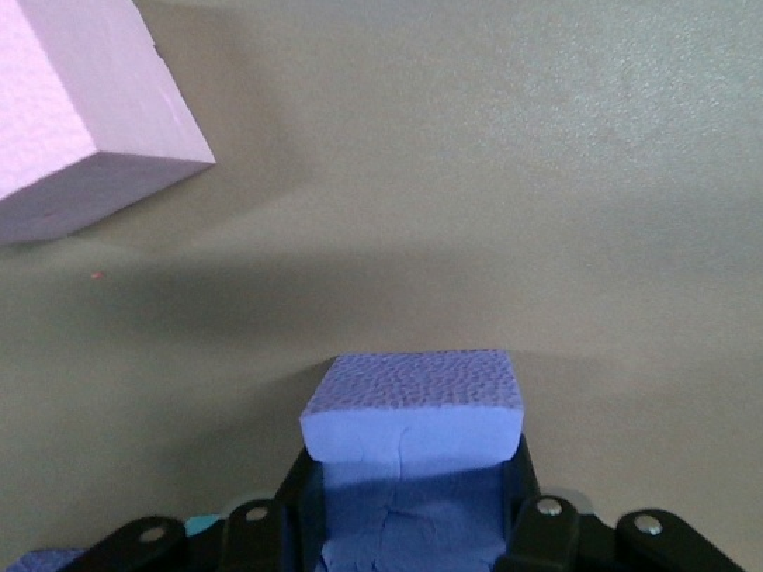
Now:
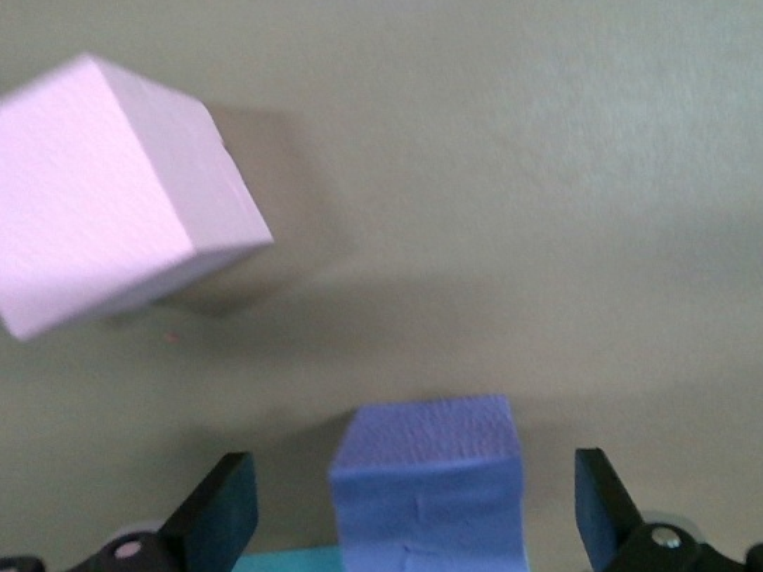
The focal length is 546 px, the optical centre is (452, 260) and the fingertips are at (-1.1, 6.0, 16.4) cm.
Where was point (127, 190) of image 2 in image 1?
[6, 71]
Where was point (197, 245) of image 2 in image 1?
[102, 145]
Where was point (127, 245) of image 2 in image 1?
[12, 142]
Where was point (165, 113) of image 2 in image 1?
out of view
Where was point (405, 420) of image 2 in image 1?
[391, 369]
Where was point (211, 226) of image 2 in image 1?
[126, 129]
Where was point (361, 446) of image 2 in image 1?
[339, 392]
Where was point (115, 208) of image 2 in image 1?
out of view
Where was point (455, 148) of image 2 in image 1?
[428, 61]
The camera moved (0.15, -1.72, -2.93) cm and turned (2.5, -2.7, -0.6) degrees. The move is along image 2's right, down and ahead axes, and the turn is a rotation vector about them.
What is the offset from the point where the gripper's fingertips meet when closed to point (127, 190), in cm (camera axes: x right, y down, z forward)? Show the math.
Same point in image 1: (6, 71)
Lens distortion: small
Without the rotation = (6, 71) rotated by (-2.5, 2.7, 0.6) degrees = (55, 99)
Shift in y = 99 - 190 = -91 px
Pixels from centre = 99 - 260 = -161 px
Depth = (focal length · move down - pixels from centre · move ahead) / shift = (546 · (-1.72) - (-161) · (-2.93)) / (-91) = (-939.12 - 471.73) / (-91) = -1410.85 / (-91) = 15.5 cm
Right of the camera = (x - centre x) · depth / focal length = (127 - 452) · 15.5 / 546 = -9.2 cm
Down from the camera = (y - centre y) · depth / focal length = (190 - 260) · 15.5 / 546 = -2.0 cm
Offset = (right, down, depth) - fingertips = (-9.2, -2.0, 15.5) - (-1.1, 6.0, 16.4) = (-8.1, -8.0, -0.9) cm
Between the fingers? no
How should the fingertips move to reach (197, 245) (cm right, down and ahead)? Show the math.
Same point in image 1: (102, 145)
Lens distortion: small
Without the rotation = (102, 145) rotated by (-2.5, 2.7, 0.6) degrees = (141, 169)
Shift in y = 169 - 245 = -76 px
Pixels from centre = 169 - 260 = -91 px
Depth = (focal length · move down - pixels from centre · move ahead) / shift = (546 · (-1.72) - (-91) · (-2.93)) / (-76) = (-939.12 - 266.63) / (-76) = -1205.75 / (-76) = 15.9 cm
Right of the camera = (x - centre x) · depth / focal length = (197 - 452) · 15.9 / 546 = -7.4 cm
Down from the camera = (y - centre y) · depth / focal length = (245 - 260) · 15.9 / 546 = -0.4 cm
Offset = (right, down, depth) - fingertips = (-7.4, -0.4, 15.9) - (-1.1, 6.0, 16.4) = (-6.3, -6.4, -0.5) cm
Between the fingers? no
